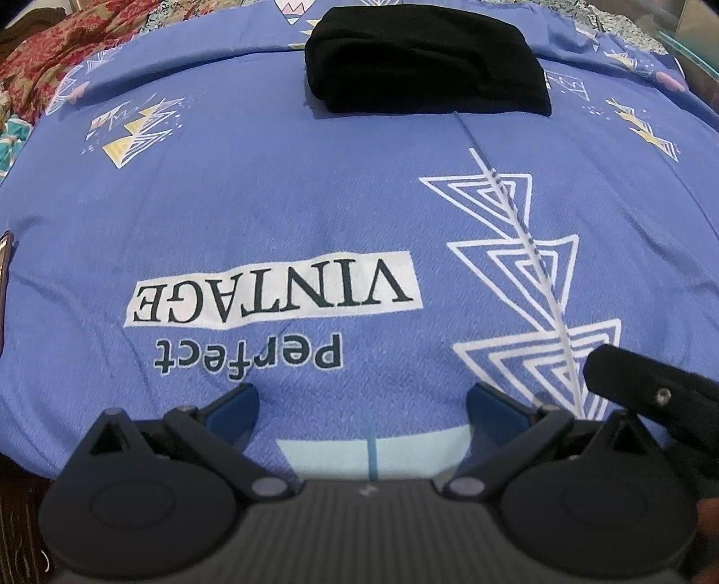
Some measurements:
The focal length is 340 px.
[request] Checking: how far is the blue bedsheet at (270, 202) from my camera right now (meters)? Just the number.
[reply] 0.199
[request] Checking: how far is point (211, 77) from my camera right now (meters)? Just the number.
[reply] 0.324
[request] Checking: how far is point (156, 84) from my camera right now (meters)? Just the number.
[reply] 0.347
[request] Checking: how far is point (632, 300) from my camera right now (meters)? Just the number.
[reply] 0.155
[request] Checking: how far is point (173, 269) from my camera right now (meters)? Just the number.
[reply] 0.175
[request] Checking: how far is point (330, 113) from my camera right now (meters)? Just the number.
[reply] 0.259
